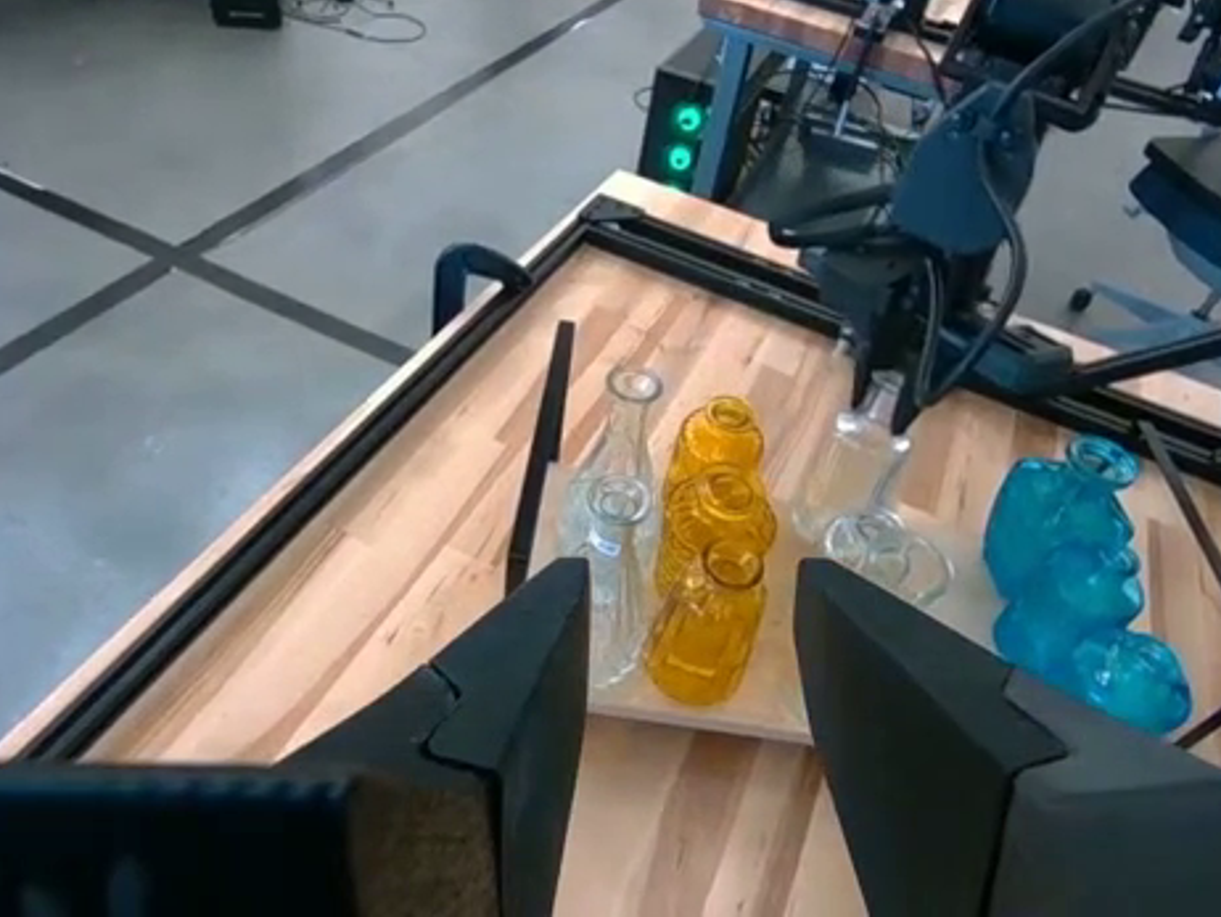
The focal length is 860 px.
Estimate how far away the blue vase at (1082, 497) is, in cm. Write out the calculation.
True size ≈ 11.8 cm
Endpoints: (983, 547), (1137, 470)
Apparent size = √((1137 - 983)² + (547 - 470)²) = 172 px
Depth = focal length · true size / apparent size = 860 · 11.8 / 172 = 59.0 cm
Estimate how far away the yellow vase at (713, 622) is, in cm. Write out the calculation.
True size ≈ 5.6 cm
Endpoints: (665, 606), (755, 636)
Apparent size = √((755 - 665)² + (636 - 606)²) = 95 px
Depth = focal length · true size / apparent size = 860 · 5.6 / 95 = 50.7 cm
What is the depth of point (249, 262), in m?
2.242
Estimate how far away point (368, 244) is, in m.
2.394
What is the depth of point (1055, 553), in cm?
57.0
